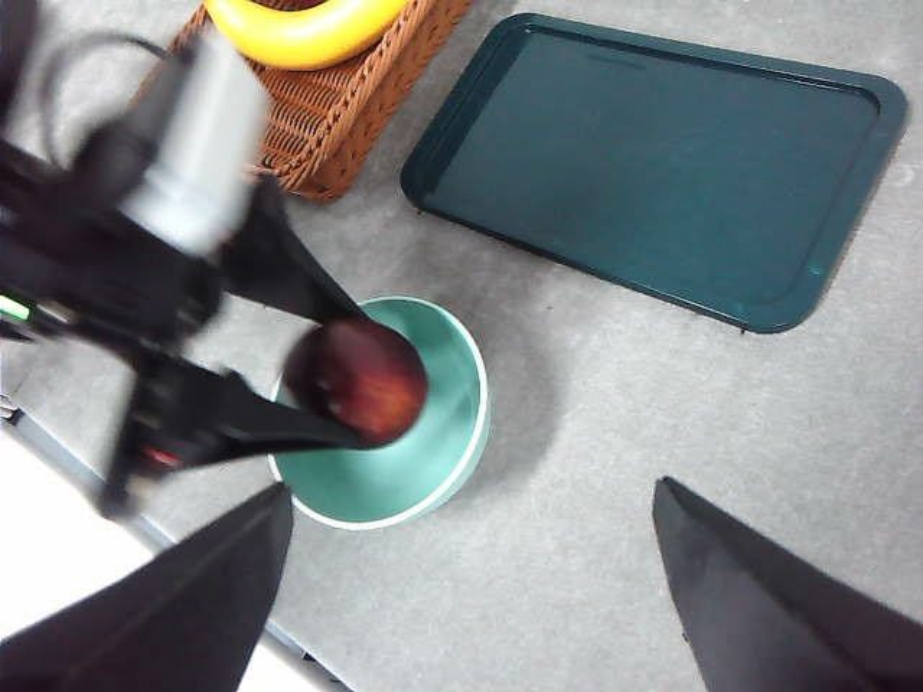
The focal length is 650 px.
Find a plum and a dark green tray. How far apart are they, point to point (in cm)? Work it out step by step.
Plum: pixel (356, 378), depth ≈ 27.1 cm
Dark green tray: pixel (649, 160), depth ≈ 38.8 cm
Difference in the image plane ≈ 19.7 cm
Depth difference = 38.8 − 27.1 = 11.7 cm
Straight-line distance = √(difference in the image plane² + depth difference²) = √(19.7² + 11.7²) = 22.9 cm
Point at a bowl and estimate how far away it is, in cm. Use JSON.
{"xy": [450, 418], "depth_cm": 35.2}
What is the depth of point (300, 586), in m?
0.36
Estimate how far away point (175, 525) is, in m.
0.40
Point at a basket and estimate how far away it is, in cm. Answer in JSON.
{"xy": [348, 101], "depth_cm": 40.3}
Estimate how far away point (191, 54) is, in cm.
19.1
